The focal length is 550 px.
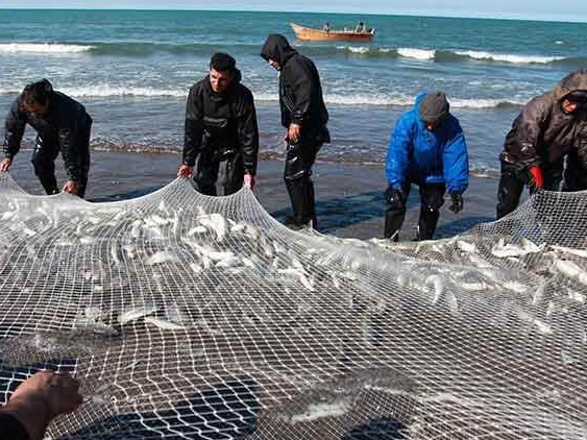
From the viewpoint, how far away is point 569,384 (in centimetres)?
349

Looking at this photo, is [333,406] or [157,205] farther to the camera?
[157,205]

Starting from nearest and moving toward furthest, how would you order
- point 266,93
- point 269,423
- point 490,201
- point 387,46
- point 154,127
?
point 269,423, point 490,201, point 154,127, point 266,93, point 387,46

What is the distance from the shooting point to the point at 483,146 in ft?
42.9

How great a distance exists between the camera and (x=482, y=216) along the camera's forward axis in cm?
861

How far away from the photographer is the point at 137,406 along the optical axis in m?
3.42

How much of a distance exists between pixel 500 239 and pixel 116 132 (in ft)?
34.0

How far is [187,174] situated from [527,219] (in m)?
3.71

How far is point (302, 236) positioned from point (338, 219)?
10.0 feet

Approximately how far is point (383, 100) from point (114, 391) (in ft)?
55.5

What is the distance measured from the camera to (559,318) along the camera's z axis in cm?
425

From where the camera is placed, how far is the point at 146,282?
184 inches

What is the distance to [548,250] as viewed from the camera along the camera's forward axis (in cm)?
533

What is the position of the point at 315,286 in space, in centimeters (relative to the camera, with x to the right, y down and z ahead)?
(18, 54, 462)

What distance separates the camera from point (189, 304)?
4.33 meters

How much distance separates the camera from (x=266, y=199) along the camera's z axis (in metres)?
8.97

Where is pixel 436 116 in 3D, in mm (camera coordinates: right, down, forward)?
(1526, -1119, 5954)

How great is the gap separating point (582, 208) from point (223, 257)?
11.7 ft

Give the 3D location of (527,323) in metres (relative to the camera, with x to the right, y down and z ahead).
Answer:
(1.70, 0.75, 4.17)

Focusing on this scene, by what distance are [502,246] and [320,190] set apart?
4645 mm

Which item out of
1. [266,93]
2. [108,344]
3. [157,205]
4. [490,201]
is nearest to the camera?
[108,344]

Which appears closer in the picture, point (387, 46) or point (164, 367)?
point (164, 367)
